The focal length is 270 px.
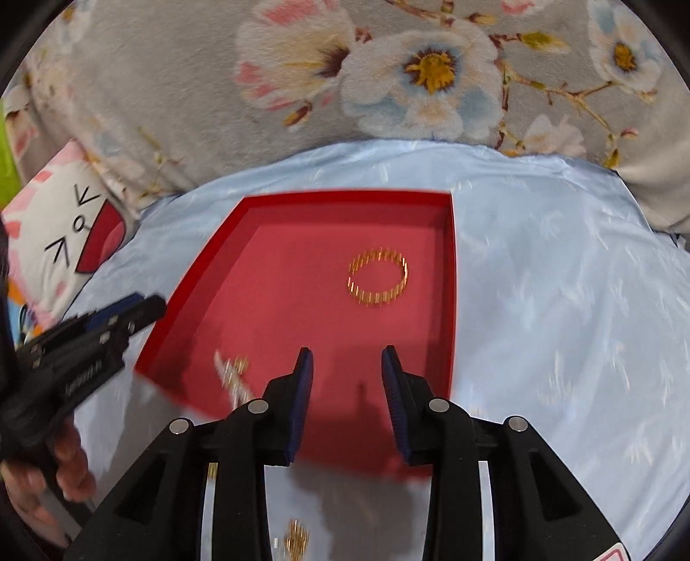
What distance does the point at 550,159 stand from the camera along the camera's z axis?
29.3 cm

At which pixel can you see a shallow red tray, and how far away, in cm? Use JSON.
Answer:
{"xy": [203, 263], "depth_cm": 25.3}

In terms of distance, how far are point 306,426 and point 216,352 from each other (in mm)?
116

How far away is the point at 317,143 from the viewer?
374 millimetres

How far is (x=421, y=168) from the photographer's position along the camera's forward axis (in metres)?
0.309

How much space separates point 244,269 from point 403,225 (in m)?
0.185

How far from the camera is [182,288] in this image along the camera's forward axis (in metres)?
0.227

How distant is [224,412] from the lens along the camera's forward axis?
191mm

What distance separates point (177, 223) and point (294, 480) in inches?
15.97

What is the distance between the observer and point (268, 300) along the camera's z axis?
0.257m

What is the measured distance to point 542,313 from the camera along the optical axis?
186 millimetres

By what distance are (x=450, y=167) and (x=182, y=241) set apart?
0.401 metres

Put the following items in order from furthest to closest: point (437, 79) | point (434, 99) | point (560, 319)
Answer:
point (434, 99)
point (437, 79)
point (560, 319)

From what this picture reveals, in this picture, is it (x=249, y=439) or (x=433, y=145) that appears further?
(x=433, y=145)

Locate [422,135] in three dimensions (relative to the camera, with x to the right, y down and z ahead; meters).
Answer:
(0.113, -0.229, 0.338)

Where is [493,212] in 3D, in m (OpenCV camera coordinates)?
(0.164, -0.086, 0.259)

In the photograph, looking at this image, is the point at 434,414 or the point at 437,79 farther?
the point at 437,79

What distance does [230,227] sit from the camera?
287 mm

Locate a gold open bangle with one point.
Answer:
(378, 276)
